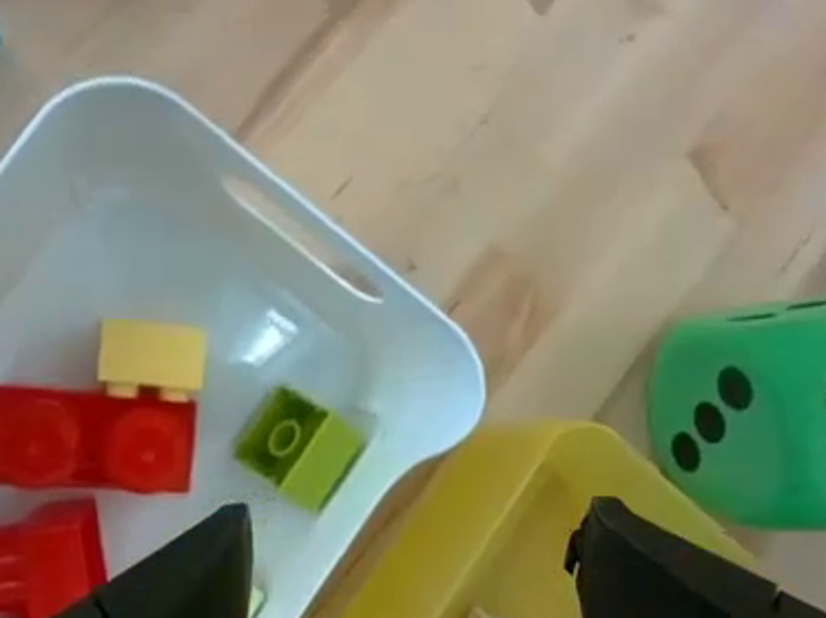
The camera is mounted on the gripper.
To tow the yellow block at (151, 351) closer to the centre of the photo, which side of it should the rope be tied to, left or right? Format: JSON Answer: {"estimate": "right"}
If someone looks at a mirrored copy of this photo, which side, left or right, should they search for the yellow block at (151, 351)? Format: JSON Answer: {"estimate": "right"}
